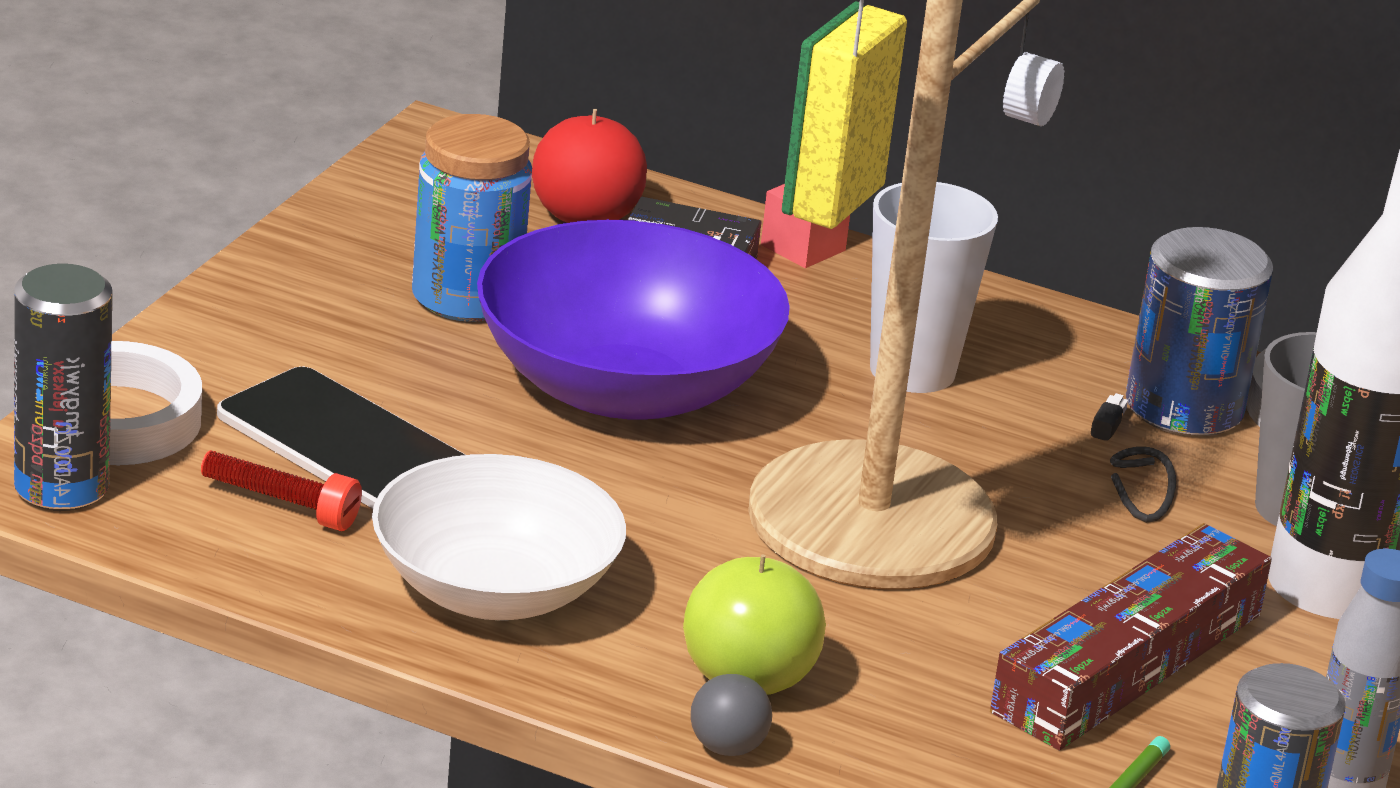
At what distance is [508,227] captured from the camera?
2292 mm

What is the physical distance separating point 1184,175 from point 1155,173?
0.068 feet

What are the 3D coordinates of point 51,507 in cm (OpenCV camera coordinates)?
(-36.3, 6.3, 209.1)

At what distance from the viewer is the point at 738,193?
8.823ft

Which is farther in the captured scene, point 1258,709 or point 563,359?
point 563,359

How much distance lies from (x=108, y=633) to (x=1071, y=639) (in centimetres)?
170.0

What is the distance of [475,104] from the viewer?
14.936 ft

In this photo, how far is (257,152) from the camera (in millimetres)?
4391

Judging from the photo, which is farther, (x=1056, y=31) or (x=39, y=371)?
(x=1056, y=31)

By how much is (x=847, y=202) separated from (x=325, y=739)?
157.9 centimetres

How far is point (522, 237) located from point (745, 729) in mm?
470

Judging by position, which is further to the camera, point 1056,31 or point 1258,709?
point 1056,31

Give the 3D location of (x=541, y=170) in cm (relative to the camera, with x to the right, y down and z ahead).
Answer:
(-10.2, -14.4, 241.5)

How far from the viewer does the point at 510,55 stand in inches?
107.11

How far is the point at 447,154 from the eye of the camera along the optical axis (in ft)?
7.43

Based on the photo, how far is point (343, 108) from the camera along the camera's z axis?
4.51 meters

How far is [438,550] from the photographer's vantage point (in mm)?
2088
